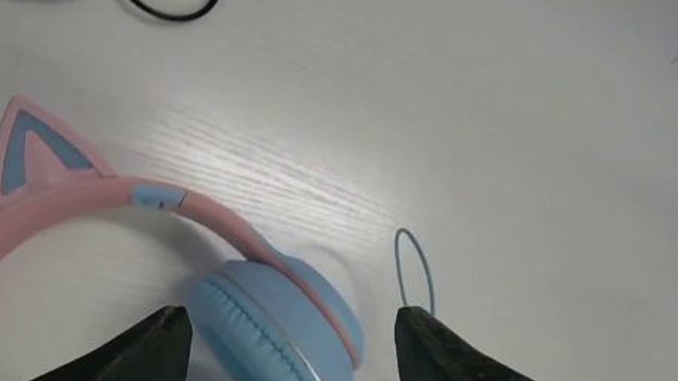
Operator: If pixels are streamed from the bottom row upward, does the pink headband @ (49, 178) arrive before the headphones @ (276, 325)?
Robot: no
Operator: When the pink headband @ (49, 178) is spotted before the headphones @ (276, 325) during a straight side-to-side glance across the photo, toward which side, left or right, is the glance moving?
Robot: right
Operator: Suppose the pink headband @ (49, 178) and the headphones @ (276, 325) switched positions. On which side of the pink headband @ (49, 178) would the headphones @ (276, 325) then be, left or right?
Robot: left
